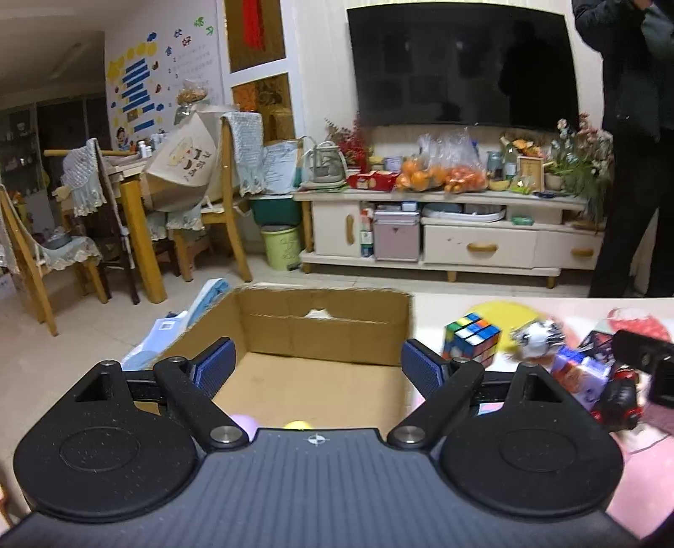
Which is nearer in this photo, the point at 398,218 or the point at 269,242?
the point at 398,218

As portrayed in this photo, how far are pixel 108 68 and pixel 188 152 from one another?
216.2cm

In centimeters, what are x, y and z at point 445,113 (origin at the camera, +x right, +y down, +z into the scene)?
(56.0, -68.1, 118.8)

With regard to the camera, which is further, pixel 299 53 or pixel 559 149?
pixel 299 53

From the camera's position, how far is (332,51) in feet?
4.250

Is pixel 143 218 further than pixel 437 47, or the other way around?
pixel 143 218

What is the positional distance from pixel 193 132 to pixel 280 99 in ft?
1.840

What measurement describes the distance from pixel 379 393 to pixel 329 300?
0.374 feet

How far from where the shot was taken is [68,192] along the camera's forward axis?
1.131m

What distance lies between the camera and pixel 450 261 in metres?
1.188

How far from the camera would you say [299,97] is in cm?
147.3

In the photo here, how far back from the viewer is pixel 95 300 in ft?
5.109

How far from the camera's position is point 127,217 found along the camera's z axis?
131.4cm

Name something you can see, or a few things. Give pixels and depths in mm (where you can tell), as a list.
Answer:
- open cardboard box [324, 333]: 344 mm
- pink ball [243, 422]
- red toy car [615, 401]
- cube [472, 339]
- yellow ball [297, 425]

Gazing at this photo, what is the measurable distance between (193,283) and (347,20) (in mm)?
1625

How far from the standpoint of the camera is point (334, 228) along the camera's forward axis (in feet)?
4.558

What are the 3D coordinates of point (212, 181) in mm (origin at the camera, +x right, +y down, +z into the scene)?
(-513, -405, 1405)

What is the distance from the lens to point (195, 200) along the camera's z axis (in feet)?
4.797
